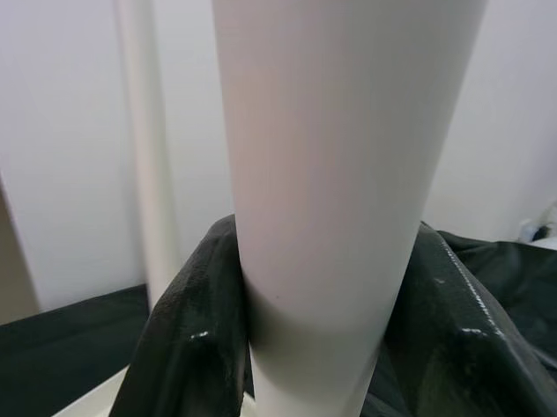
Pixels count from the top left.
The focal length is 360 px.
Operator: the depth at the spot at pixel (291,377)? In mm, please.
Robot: 75 mm from the camera.
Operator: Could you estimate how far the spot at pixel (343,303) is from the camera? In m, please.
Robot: About 0.061 m.
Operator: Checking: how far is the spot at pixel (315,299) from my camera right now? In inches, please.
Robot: I'd say 2.4 in.
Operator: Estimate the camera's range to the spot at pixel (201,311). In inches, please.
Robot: About 2.3 in from the camera.
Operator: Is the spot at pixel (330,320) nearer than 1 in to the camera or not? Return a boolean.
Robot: False
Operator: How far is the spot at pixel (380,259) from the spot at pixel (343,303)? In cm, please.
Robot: I get 1.0 cm.
